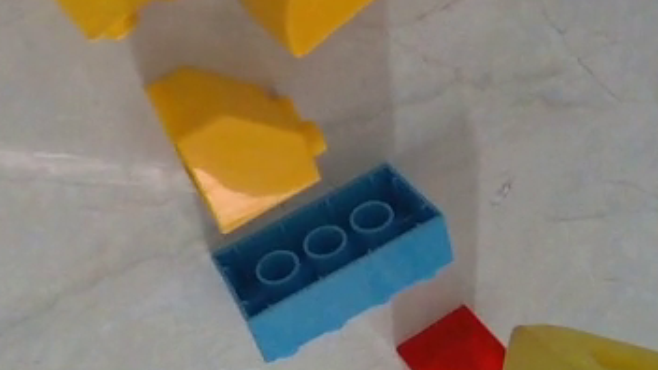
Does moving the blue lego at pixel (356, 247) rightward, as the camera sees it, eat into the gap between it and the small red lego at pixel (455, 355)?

yes

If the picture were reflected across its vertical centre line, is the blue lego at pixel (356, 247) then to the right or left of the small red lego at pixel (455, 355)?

right

